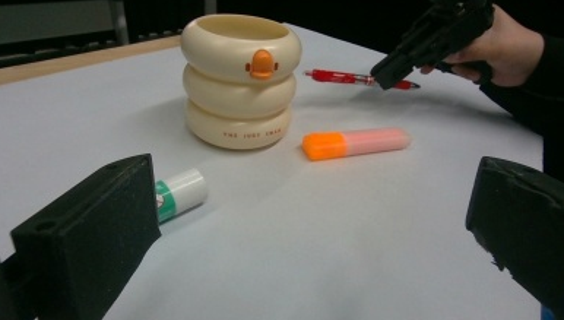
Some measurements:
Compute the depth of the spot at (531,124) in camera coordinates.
40.4 cm.
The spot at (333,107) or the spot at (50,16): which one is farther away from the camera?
The spot at (50,16).
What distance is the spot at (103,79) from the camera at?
37.3 cm.
